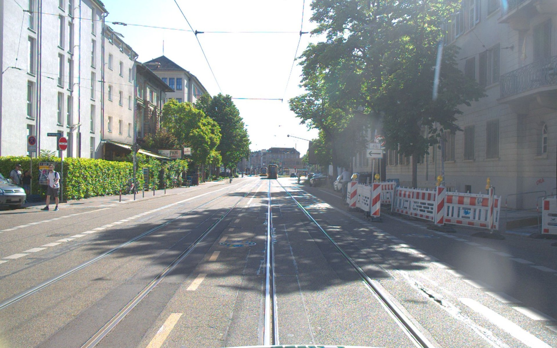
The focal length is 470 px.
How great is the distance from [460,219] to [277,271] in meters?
9.40

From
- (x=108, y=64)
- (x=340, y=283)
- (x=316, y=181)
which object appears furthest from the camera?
(x=316, y=181)

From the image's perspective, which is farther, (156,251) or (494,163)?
(494,163)

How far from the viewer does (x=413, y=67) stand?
19236 millimetres

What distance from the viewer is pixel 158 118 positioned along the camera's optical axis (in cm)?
6525

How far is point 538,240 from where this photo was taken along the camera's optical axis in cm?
1194

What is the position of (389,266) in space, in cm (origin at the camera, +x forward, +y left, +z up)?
(773, -176, -151)

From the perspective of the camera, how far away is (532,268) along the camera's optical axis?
7.85m

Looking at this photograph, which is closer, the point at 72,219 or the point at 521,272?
the point at 521,272

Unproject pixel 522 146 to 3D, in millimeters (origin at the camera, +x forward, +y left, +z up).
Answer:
(19750, -10117, 1014)

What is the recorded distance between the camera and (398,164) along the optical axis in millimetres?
39054

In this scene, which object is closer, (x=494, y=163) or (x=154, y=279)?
(x=154, y=279)

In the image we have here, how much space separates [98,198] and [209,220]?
12.3m

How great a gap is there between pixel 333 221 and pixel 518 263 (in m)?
6.95

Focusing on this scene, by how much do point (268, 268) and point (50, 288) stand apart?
10.4ft

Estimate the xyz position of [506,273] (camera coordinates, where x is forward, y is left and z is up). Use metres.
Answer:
(7.31, -3.49, -1.53)

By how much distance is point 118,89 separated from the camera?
156 feet

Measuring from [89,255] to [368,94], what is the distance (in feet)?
60.9

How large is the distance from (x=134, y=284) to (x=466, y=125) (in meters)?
22.4

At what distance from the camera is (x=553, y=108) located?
17791 millimetres

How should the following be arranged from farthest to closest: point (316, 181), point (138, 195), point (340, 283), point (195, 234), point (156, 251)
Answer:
1. point (316, 181)
2. point (138, 195)
3. point (195, 234)
4. point (156, 251)
5. point (340, 283)

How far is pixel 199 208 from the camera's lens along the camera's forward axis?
63.5ft

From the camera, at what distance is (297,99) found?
4366 centimetres
